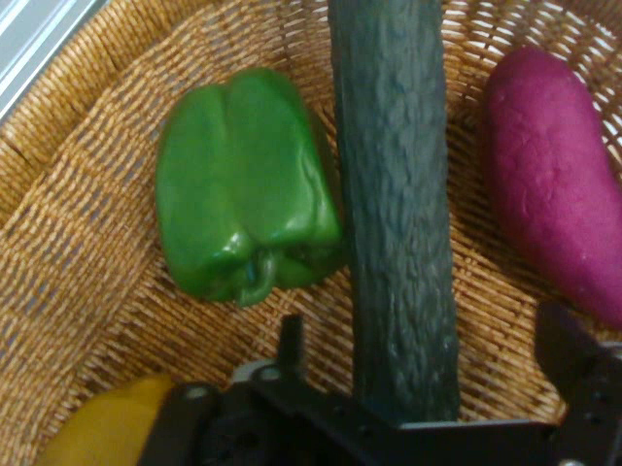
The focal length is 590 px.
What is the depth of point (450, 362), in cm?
18.8
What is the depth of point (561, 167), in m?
0.215
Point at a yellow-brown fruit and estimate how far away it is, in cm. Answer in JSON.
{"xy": [107, 421], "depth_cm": 19.6}
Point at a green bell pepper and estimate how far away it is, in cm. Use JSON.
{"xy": [248, 183], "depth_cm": 20.0}
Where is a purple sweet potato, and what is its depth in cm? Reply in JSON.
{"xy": [553, 175], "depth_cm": 21.5}
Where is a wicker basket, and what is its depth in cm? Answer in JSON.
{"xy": [86, 253], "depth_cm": 24.6}
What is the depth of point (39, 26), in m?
0.235
